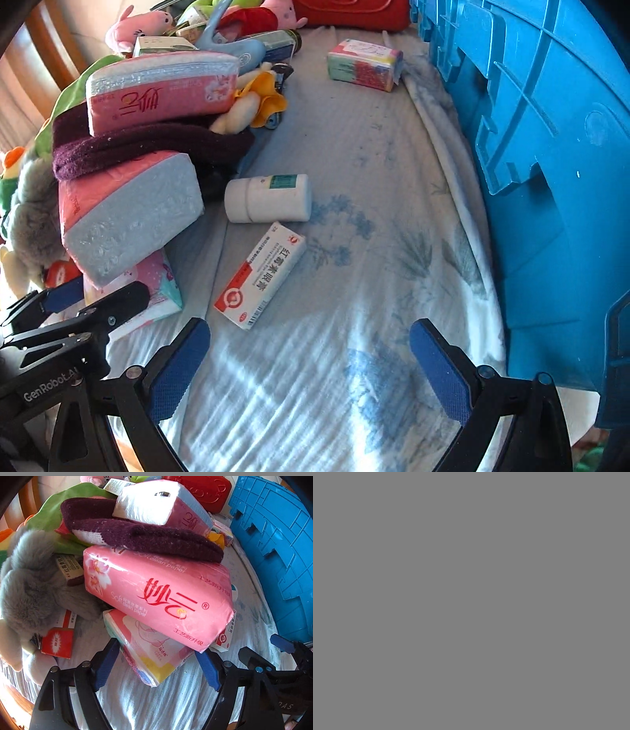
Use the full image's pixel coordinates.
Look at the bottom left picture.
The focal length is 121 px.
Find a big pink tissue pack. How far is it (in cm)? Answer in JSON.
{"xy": [156, 597], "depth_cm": 6.8}
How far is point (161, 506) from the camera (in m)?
0.069
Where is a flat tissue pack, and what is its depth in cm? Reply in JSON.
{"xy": [154, 651], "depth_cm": 9.3}
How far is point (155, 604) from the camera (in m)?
0.071
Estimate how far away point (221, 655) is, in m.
0.153
